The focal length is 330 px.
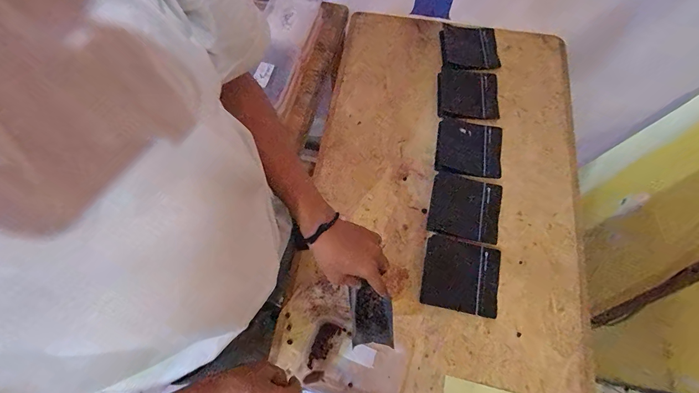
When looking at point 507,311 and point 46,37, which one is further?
point 507,311

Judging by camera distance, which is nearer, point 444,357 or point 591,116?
point 444,357

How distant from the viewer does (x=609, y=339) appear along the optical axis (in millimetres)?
971

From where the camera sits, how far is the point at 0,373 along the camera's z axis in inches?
6.77

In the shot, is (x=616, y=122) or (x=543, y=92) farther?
(x=616, y=122)

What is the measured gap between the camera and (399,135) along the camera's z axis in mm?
775

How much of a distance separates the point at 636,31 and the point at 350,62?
2.953 feet

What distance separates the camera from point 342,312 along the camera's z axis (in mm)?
625

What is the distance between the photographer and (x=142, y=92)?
19.9 centimetres

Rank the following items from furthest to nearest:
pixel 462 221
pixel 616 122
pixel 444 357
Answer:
pixel 616 122, pixel 462 221, pixel 444 357

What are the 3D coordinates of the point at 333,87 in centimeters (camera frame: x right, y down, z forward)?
(-4.0, -27.7, 83.4)

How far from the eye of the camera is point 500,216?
2.284ft

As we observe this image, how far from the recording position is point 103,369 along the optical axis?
0.810 feet

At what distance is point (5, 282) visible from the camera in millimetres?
158

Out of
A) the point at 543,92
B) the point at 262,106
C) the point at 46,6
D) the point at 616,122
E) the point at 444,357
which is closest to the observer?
the point at 46,6

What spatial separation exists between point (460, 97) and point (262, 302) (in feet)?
2.28

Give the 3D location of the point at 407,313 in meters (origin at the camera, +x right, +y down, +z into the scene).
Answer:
(0.113, 0.226, 0.634)

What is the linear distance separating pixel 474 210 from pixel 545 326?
254mm

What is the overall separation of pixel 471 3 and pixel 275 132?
1.30 m

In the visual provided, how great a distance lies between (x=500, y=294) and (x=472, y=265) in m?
0.08

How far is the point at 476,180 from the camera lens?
2.390 ft

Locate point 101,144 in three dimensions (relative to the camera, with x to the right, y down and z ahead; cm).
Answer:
(-14.1, -3.0, 18.8)

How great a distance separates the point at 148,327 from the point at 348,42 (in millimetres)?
830
